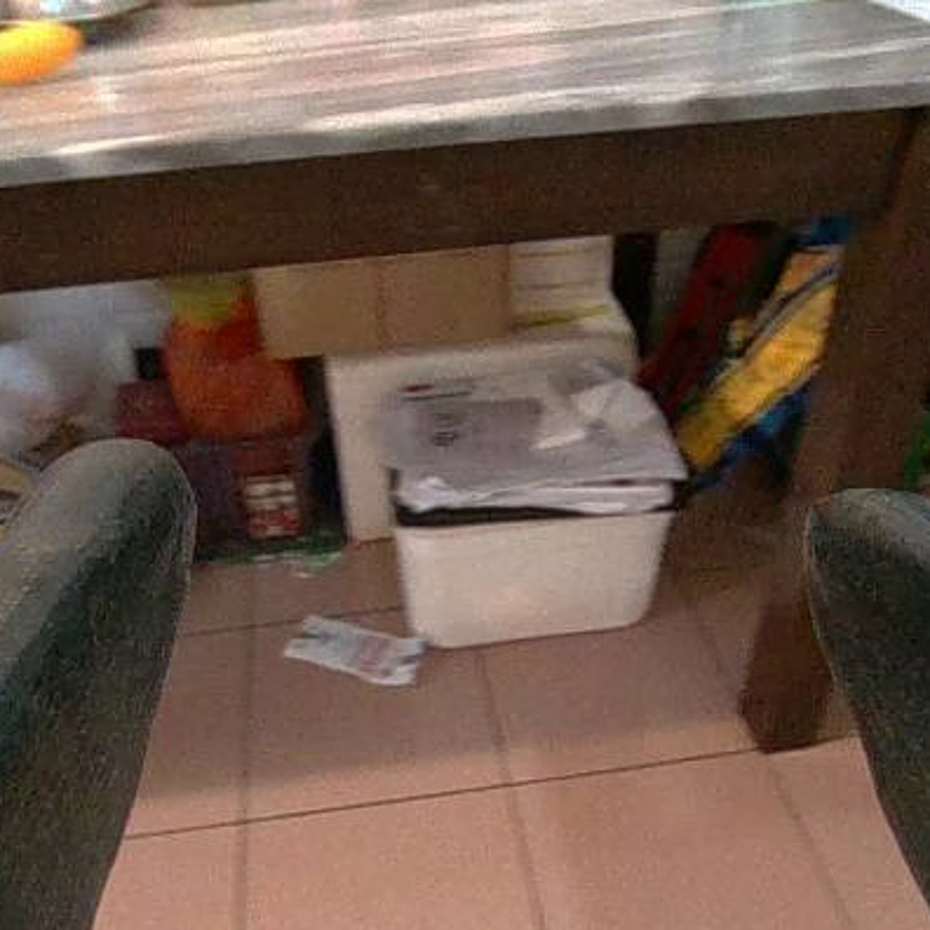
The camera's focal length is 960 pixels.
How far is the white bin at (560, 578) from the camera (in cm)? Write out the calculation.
Actual span ≈ 28.7 cm
Edges: (402, 587), (656, 573)
Apparent span = sqrt((656 - 402)^2 + (587 - 573)^2) = 254 px
Distance = focal length * actual span / apparent span = 960 * 28.7 / 254 = 108.5 cm
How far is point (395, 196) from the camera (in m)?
0.556
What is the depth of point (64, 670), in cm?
6.9
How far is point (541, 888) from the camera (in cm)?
89.5
